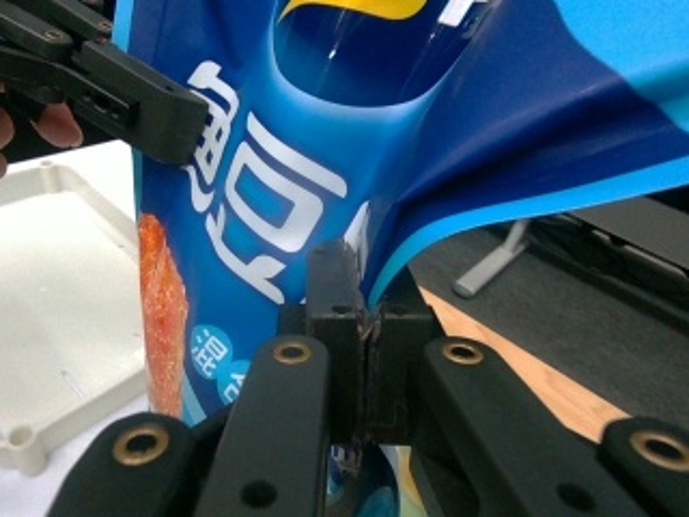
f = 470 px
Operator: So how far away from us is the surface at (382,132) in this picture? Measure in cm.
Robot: 10.6
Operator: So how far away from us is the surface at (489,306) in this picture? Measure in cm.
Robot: 158.2
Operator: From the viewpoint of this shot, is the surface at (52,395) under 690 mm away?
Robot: yes
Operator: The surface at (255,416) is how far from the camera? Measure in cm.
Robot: 5.6
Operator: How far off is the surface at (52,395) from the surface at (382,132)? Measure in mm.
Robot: 343
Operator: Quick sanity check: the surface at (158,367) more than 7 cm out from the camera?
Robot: yes
